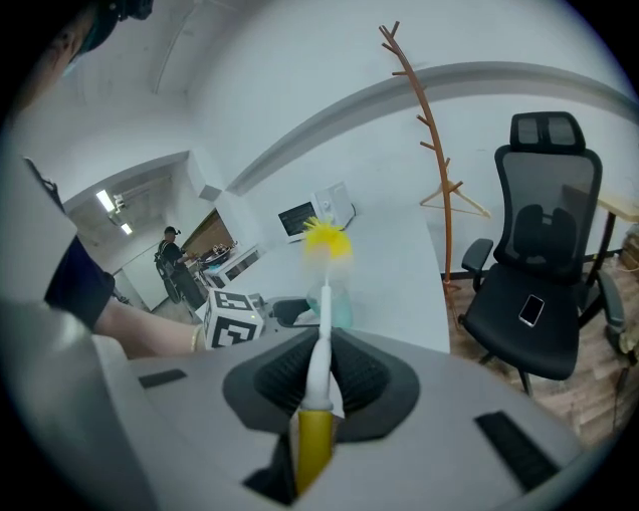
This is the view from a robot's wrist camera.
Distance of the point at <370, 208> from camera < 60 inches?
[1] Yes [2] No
1
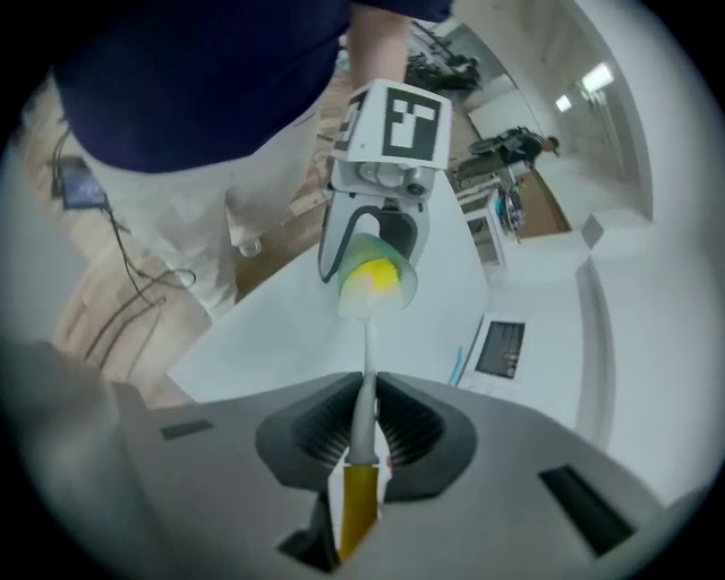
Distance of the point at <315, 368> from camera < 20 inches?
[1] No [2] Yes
2
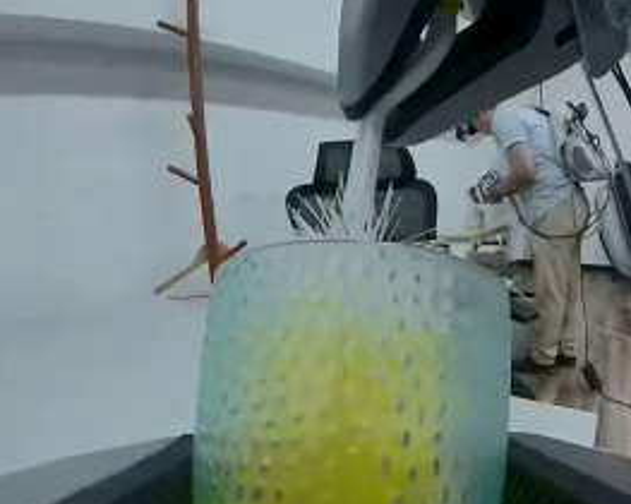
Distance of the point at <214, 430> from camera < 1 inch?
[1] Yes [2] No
2
